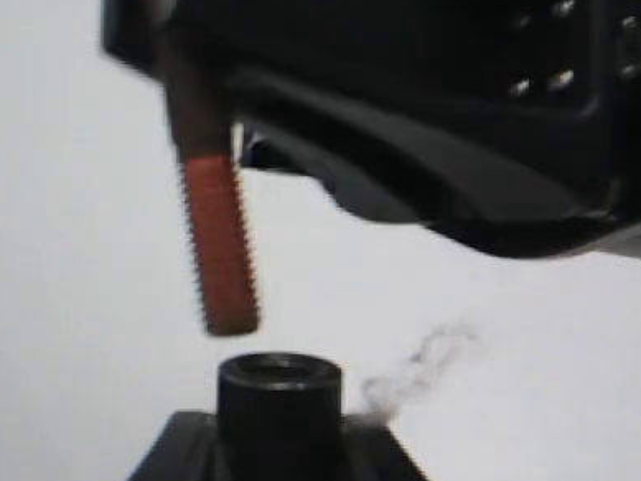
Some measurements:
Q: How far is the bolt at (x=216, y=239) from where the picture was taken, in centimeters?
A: approximately 10.4 cm
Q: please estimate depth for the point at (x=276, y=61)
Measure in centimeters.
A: approximately 9.8 cm
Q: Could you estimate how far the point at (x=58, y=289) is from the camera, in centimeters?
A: approximately 98.9 cm
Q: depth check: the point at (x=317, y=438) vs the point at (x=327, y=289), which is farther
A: the point at (x=327, y=289)
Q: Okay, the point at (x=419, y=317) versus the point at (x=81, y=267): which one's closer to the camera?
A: the point at (x=419, y=317)
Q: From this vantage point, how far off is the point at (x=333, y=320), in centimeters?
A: approximately 80.3 cm
